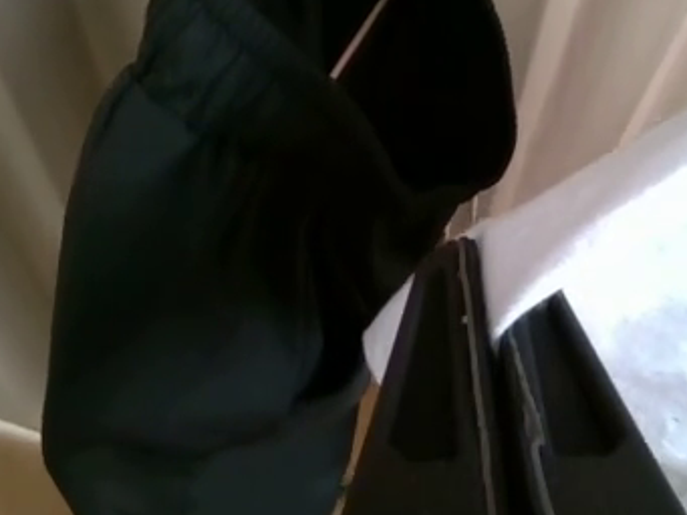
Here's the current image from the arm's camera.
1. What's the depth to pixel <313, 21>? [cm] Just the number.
32.9
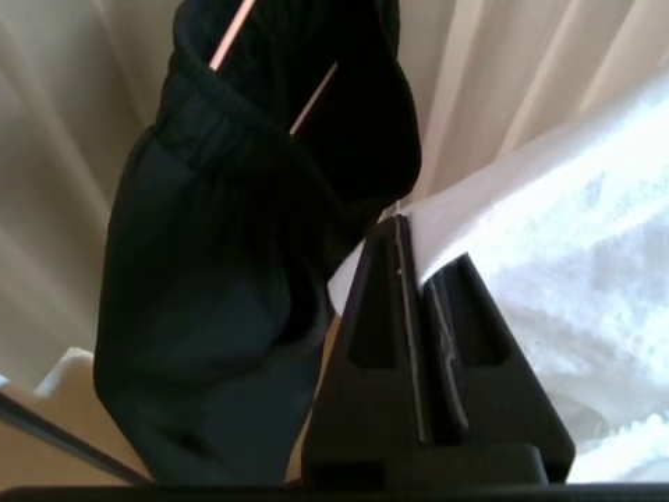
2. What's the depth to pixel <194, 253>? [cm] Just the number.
22.9
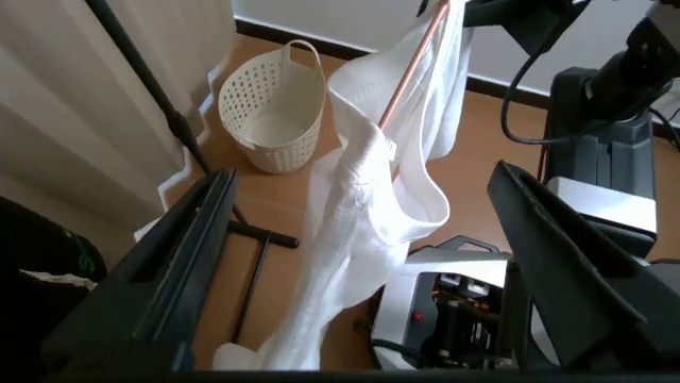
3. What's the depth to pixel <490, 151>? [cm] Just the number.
144.7
